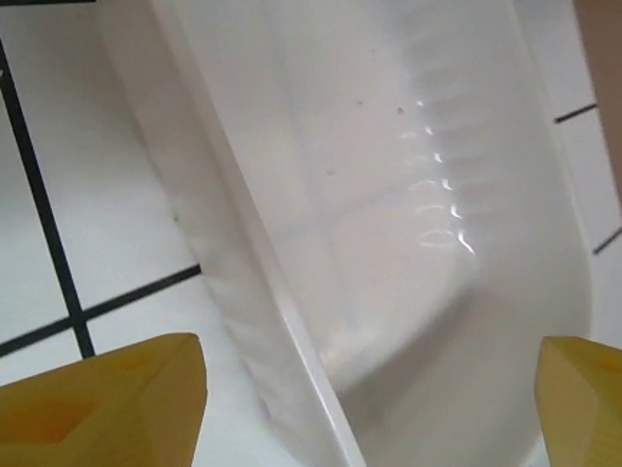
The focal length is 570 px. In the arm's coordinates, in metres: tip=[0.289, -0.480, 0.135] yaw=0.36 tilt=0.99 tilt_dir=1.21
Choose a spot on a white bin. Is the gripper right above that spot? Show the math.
White bin: at (318, 52)
Spot straight below the gripper: (99, 323)
Offset right in the image ≈ 0.082 m
Offset up in the image ≈ 0.112 m
Image right, in the arm's axes = (cos(yaw), sin(yaw)) = (cos(0.36), sin(0.36)) = (0.936, 0.352)
Image up, in the arm's axes = (-sin(yaw), cos(yaw)) = (-0.352, 0.936)
Move = offset right × image right + offset up × image up = 0.082 × (0.936, 0.352) + 0.112 × (-0.352, 0.936) = (0.037, 0.134) m
Goal = tip + move = (0.289, -0.480) + (0.037, 0.134) = (0.326, -0.346) m
Distance to move = √(0.037² + 0.134²) = 0.139 m
Lined up (within 0.02 m)? 0.139 ≥ 0.02, so no
